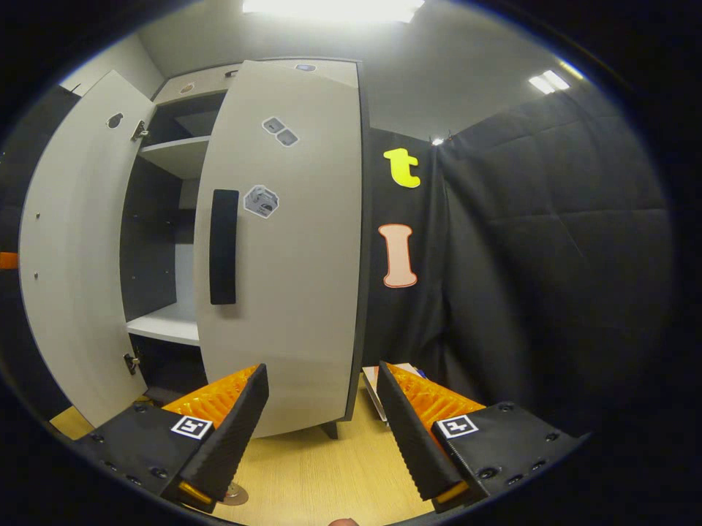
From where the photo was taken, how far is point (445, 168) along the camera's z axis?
3.633 feet

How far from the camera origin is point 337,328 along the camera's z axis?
369 mm

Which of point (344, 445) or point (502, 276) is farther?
point (502, 276)

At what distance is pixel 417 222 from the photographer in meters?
1.102

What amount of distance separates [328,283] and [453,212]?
962 millimetres

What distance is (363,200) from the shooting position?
37.5 centimetres

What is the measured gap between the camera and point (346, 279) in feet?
1.214

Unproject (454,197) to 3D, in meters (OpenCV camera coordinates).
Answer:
(0.530, -0.371, 1.060)

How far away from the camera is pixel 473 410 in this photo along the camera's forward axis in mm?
79

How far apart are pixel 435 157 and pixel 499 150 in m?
0.454

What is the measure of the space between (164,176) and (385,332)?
3.582 feet

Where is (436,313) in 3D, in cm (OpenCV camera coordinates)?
(43.0, 27.8, 107.7)

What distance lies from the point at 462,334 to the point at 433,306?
217 mm

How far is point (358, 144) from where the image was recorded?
0.367 metres

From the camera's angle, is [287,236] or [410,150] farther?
[410,150]

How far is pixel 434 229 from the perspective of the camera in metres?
1.128

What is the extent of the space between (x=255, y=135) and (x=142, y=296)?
499mm

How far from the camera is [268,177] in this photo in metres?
0.296

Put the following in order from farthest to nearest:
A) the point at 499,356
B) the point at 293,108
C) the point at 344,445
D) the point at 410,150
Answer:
the point at 410,150 → the point at 499,356 → the point at 344,445 → the point at 293,108

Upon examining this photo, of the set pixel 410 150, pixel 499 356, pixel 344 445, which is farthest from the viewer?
pixel 410 150

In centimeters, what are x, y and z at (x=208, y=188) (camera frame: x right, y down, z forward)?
(-18.7, -11.7, 25.6)

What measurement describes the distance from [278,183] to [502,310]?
0.925 m

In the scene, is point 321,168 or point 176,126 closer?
point 321,168
